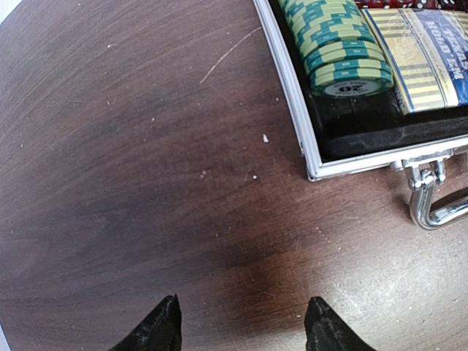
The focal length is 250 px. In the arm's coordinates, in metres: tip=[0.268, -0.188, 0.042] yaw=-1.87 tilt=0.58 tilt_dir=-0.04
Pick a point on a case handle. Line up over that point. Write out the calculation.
Case handle: pixel (423, 182)
Spot straight below the gripper: (252, 288)
Offset right in the picture ~ 0.081 m
Offset up in the picture ~ 0.053 m
Picture right, in the arm's axes = (cos(yaw), sin(yaw)) = (cos(-1.87), sin(-1.87)) = (-0.295, -0.956)
Picture up, in the arm's axes = (-sin(yaw), cos(yaw)) = (0.956, -0.295)
Move = offset right * picture right + offset up * picture up = 0.081 * (-0.295, -0.956) + 0.053 * (0.956, -0.295) = (0.027, -0.093) m
Goal = tip + move = (0.268, -0.188) + (0.027, -0.093) = (0.295, -0.281) m
Length of the move = sqrt(0.027**2 + (-0.093)**2) = 0.097 m
Lined up before moving (within 0.02 m)? 0.097 >= 0.02, so no
